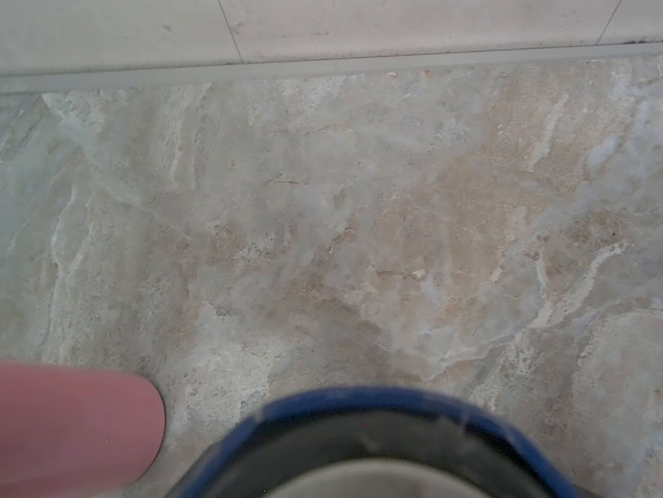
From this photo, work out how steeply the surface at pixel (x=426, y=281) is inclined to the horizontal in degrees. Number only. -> 0
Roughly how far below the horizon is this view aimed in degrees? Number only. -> 70
